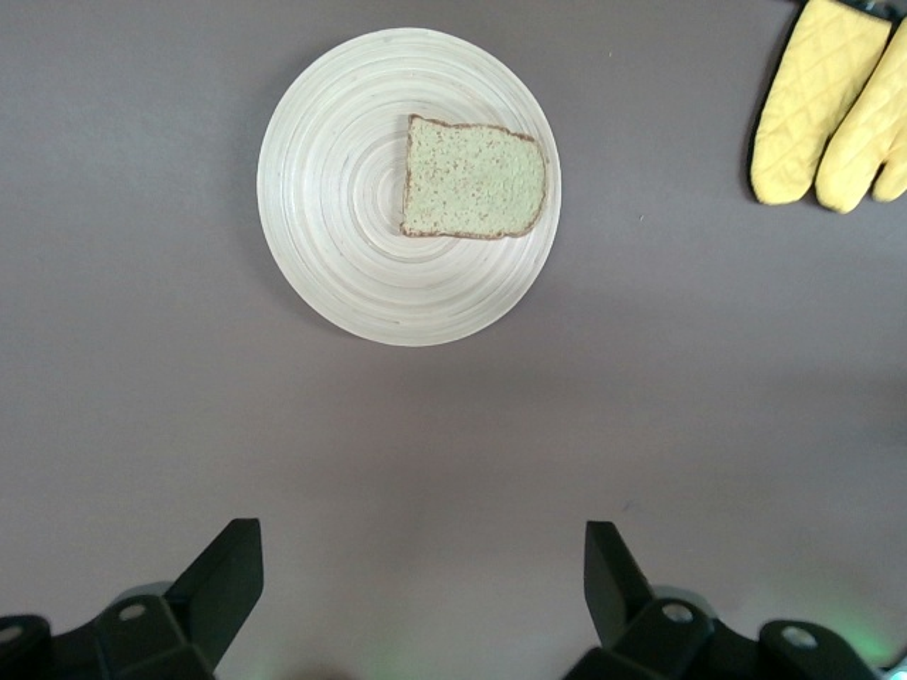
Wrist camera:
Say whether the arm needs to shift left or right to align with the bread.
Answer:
The bread? right.
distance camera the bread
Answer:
Estimated at 54.8 cm.
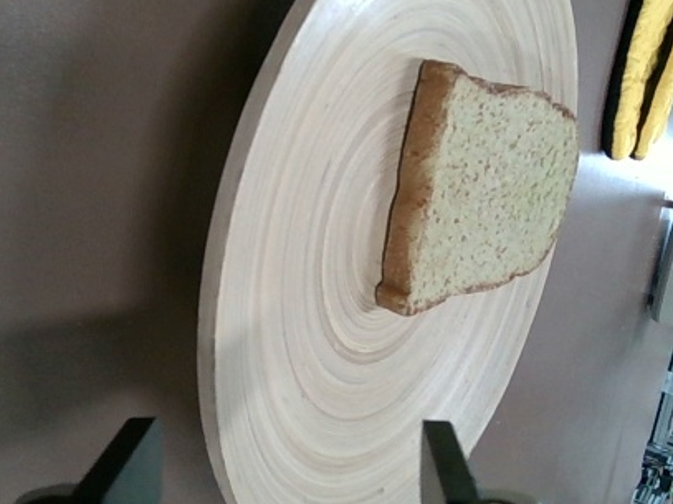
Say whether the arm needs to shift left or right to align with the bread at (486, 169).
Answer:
The bread at (486, 169)? right.
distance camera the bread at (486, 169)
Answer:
Estimated at 31.9 cm.
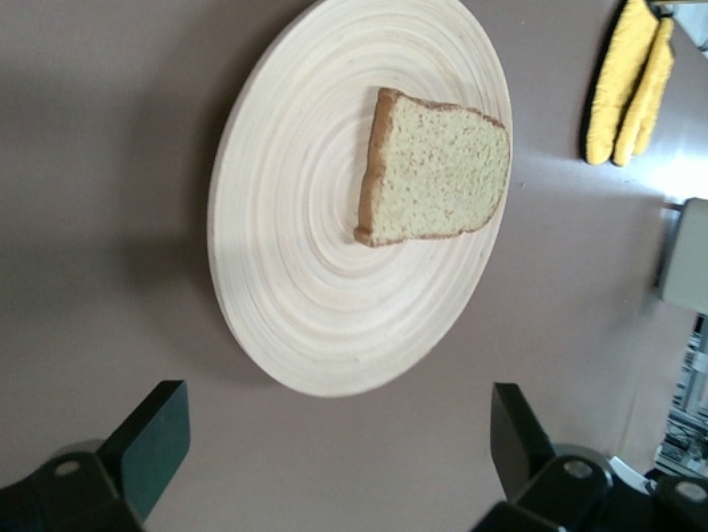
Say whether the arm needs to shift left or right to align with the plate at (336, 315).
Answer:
The plate? left.
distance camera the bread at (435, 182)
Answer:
Estimated at 41.2 cm.
